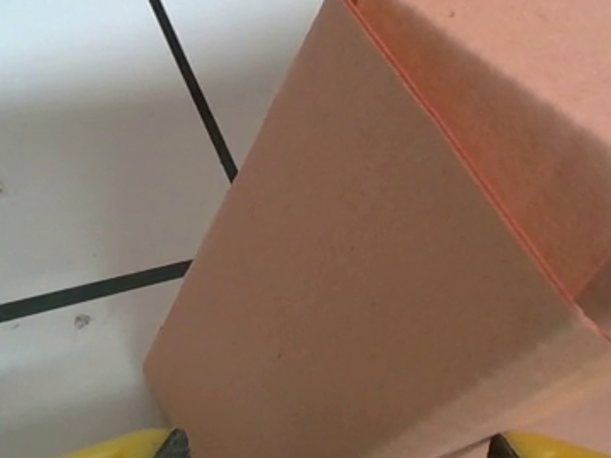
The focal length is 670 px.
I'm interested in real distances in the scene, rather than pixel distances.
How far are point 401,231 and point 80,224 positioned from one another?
4.22 inches

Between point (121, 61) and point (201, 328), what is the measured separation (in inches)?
4.00

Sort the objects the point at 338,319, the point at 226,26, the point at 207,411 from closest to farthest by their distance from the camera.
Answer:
the point at 338,319
the point at 207,411
the point at 226,26

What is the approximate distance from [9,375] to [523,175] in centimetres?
11.5

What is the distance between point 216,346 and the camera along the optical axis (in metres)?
0.116

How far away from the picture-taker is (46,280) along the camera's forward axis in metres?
0.150

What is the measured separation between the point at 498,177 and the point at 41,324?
4.44 inches

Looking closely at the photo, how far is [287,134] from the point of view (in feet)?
0.274

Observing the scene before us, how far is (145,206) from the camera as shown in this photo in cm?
17.0

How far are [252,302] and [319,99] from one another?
0.124 ft

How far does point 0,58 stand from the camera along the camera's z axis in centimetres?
17.3

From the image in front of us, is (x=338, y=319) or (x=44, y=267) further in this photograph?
(x=44, y=267)

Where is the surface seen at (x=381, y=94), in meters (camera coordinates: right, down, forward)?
(0.008, -0.014, 0.070)

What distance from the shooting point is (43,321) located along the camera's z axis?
0.145 meters

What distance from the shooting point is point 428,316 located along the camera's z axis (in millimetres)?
75

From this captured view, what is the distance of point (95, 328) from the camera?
15.0 centimetres

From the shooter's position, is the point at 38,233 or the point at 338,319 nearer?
the point at 338,319

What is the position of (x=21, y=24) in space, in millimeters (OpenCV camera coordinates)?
(-76, -55, 181)

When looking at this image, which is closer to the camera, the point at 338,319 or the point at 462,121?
the point at 462,121

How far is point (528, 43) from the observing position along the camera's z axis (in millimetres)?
67

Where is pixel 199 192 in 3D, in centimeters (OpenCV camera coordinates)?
(-2.8, -1.0, 17.9)

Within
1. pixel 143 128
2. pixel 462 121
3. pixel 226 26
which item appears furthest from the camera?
pixel 226 26

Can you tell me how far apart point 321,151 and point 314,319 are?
2.4cm
